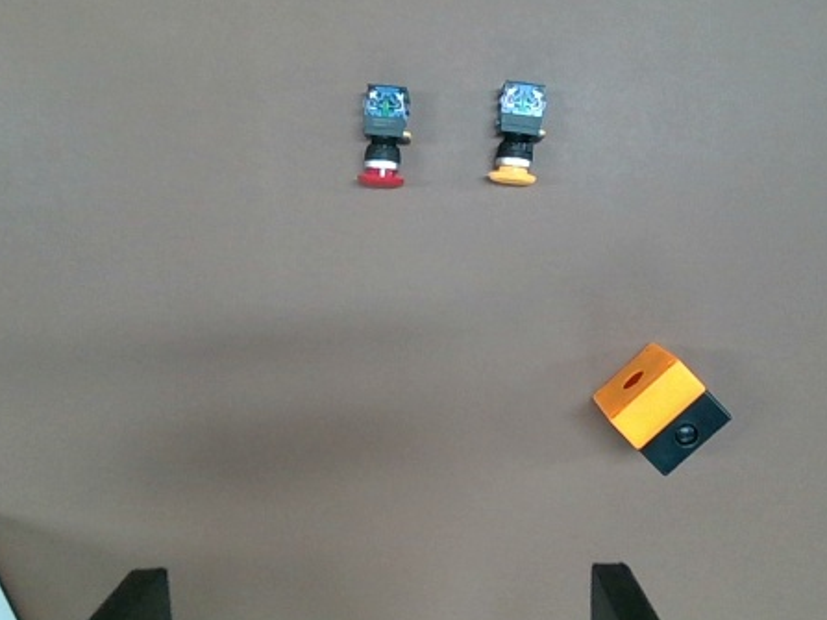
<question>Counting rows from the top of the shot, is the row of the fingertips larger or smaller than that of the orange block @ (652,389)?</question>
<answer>larger</answer>
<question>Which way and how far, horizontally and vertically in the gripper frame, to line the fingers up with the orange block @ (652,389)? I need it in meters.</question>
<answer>right: 0.188 meters; down: 0.041 meters</answer>
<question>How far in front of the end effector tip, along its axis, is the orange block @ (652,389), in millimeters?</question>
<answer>~387 millimeters</answer>
